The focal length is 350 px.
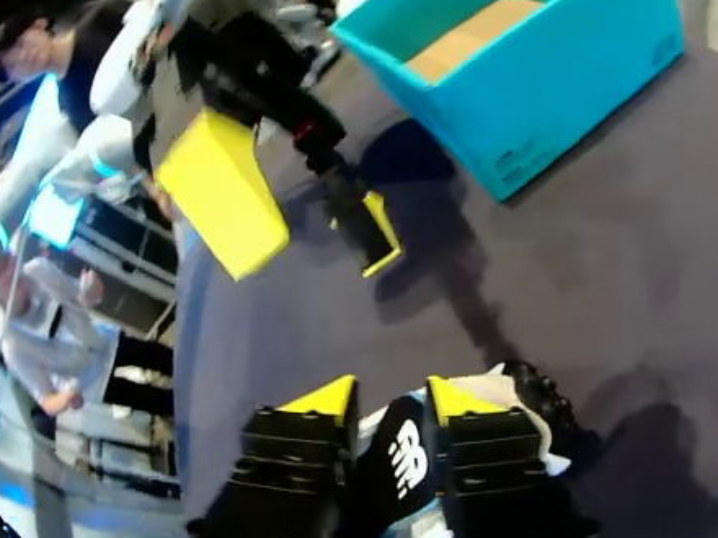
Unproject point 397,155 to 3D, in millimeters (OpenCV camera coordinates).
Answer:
(47, -143, 416)

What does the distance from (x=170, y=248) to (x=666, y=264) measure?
3.476 m

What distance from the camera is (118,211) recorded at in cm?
255.5

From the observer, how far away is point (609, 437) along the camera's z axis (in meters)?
0.159

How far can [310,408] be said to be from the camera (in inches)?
3.78

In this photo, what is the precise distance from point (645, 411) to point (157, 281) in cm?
314.7

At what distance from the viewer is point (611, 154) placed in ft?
0.747

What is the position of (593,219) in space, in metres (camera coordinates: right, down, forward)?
(0.183, -0.038, 0.223)

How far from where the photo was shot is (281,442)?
0.080 m

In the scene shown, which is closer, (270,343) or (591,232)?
(591,232)

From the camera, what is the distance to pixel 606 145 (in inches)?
9.17

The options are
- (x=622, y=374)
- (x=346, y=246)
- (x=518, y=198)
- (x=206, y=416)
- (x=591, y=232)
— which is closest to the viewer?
(x=622, y=374)

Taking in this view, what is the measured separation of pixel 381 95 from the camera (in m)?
0.516

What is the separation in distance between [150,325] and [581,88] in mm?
3401

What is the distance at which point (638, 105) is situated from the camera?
0.713 ft

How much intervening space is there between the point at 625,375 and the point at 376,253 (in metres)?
0.183

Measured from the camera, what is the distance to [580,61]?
19.0 cm

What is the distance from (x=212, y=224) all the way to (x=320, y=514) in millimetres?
76

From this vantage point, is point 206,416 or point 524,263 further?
point 206,416

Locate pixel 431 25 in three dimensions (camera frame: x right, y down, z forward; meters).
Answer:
(0.110, -0.401, 0.452)

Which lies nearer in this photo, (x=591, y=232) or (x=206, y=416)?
(x=591, y=232)

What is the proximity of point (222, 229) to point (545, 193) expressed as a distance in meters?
0.268

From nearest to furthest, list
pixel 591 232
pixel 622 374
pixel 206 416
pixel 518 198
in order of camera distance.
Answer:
1. pixel 622 374
2. pixel 591 232
3. pixel 518 198
4. pixel 206 416
